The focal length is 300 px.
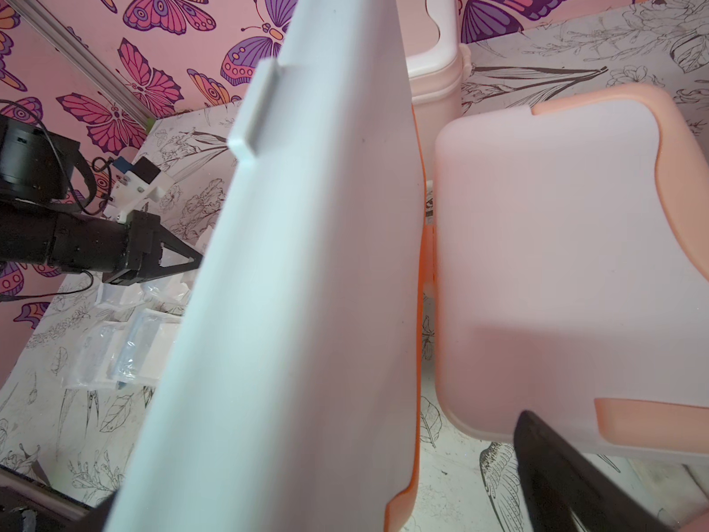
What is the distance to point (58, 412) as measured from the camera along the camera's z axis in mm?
475

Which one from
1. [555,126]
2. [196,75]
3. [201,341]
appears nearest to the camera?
[201,341]

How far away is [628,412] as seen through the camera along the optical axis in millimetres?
130

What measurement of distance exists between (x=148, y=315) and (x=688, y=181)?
1.956ft

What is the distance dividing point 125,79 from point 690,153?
1.019 metres

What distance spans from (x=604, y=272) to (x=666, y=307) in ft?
0.090

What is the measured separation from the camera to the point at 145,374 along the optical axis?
439 mm

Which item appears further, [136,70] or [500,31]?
[136,70]

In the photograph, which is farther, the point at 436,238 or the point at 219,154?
the point at 219,154

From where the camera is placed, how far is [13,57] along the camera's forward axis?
60.5cm

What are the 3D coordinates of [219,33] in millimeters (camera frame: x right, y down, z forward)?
(-270, -435, 601)

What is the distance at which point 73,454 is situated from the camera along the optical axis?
1.415 feet

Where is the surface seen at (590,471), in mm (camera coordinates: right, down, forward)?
(55, 44, 68)

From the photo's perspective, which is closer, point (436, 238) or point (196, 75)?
point (436, 238)

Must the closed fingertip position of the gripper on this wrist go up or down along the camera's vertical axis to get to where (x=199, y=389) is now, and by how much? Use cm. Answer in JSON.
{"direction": "up", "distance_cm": 2.8}

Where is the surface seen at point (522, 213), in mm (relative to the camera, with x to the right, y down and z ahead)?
(105, -30, 182)

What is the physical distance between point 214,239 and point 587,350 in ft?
0.557

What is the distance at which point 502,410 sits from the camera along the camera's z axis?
0.149 meters

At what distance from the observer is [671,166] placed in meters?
0.162

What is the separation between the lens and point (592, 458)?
0.239 m

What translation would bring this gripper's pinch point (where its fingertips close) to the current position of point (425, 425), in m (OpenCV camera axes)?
(0.066, 0.097, 0.197)

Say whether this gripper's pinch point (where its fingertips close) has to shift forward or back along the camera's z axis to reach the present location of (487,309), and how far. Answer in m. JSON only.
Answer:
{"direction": "forward", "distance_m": 0.072}

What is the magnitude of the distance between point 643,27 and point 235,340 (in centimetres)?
62.6

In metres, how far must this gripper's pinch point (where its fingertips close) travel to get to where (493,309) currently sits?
0.107

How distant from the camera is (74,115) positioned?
0.694 meters

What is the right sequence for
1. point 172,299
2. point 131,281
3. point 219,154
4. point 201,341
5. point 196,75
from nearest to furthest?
point 201,341
point 131,281
point 172,299
point 219,154
point 196,75

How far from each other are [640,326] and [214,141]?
0.730m
